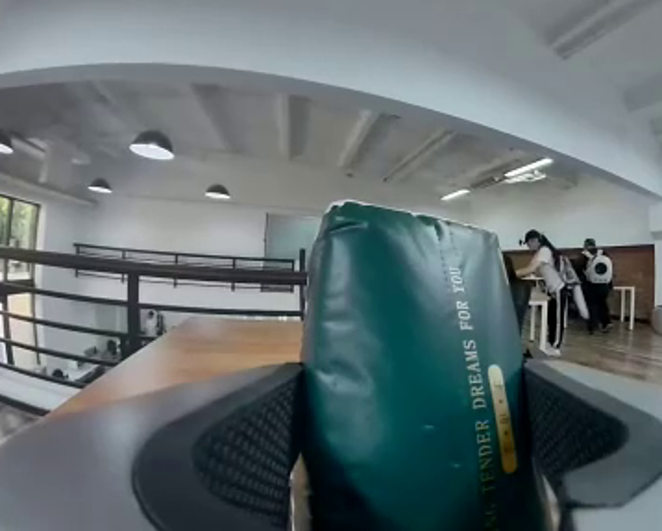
How far does the surface at (468,10) lie from the point of view of this shot? Report lengths in metres. 1.67 m
Calculate the distance from the surface at (585,354) to the surface at (490,76). Report lengths in metres. 3.31 m
Which one is closer to the lens, the surface at (585,354) or the surface at (320,23), in this image? the surface at (320,23)
please estimate depth for the surface at (230,246)
Report lengths in metres. 6.37 m
